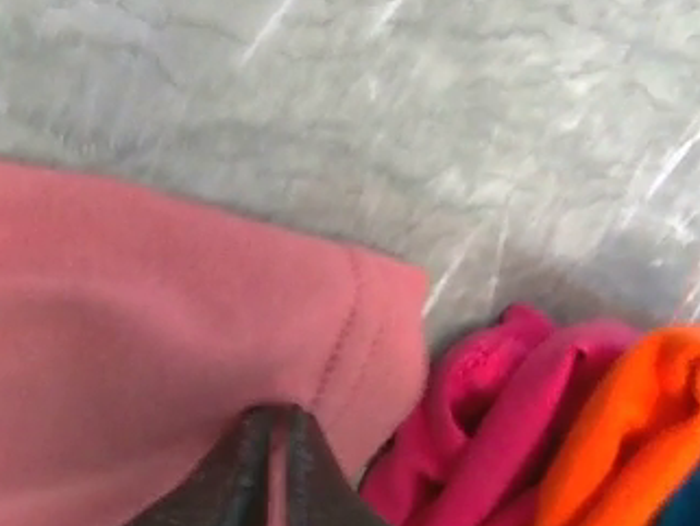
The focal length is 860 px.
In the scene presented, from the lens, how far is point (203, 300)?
143 millimetres

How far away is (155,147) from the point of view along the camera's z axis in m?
0.13

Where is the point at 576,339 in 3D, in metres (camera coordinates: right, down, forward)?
(0.043, 0.015, 0.166)

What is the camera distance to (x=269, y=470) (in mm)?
117

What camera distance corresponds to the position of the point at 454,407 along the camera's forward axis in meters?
0.18

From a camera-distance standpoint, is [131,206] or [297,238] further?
[297,238]

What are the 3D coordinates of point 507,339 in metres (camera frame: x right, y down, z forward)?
(0.033, 0.017, 0.185)

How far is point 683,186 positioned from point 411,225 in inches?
3.77

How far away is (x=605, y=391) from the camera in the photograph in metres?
0.15

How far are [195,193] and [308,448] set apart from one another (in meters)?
0.05

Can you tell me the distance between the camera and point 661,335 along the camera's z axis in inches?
5.97

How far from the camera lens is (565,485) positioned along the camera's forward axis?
156mm

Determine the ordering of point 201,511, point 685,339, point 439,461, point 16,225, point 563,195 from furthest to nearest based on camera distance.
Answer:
point 563,195
point 439,461
point 685,339
point 16,225
point 201,511

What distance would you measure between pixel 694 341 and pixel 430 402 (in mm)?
55

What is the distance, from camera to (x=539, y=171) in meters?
0.19

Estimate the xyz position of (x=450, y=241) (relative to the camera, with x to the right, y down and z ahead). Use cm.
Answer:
(2.1, -0.4, 18.1)

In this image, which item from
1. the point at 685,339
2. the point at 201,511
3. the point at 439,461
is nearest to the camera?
the point at 201,511

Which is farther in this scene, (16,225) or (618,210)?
(618,210)

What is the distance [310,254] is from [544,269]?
2.83 inches

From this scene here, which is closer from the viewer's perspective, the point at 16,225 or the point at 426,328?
the point at 16,225

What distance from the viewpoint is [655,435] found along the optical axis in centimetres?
15.2

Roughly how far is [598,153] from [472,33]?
0.176 ft

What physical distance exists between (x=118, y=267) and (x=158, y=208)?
0.01 meters
